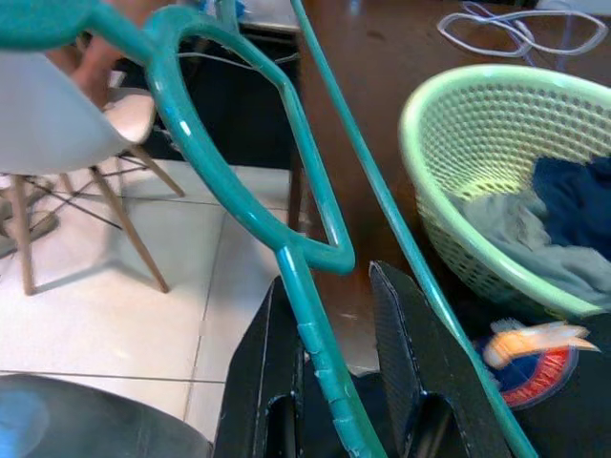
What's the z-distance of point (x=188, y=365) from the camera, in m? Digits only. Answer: 0.967
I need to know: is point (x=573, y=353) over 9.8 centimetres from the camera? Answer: Yep.
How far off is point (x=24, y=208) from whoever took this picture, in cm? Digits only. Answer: 103.9
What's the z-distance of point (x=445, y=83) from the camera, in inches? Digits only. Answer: 14.5
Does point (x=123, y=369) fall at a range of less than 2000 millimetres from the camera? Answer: Yep.
